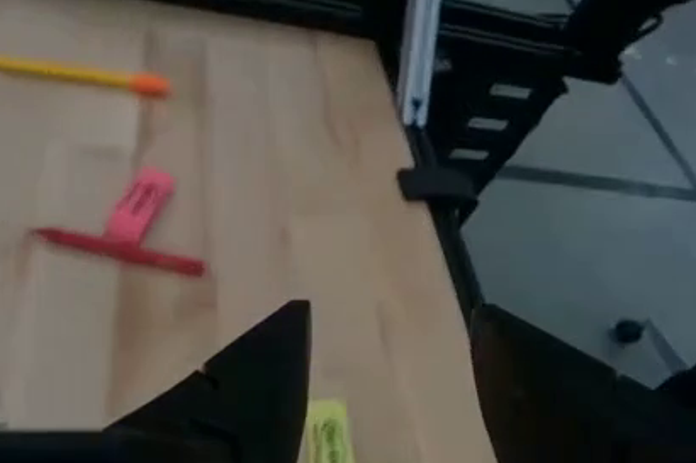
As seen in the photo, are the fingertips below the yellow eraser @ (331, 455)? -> no
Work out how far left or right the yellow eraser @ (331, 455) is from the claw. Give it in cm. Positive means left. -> 1.9
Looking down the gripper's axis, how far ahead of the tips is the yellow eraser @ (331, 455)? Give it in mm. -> 119
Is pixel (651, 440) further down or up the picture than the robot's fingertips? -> down
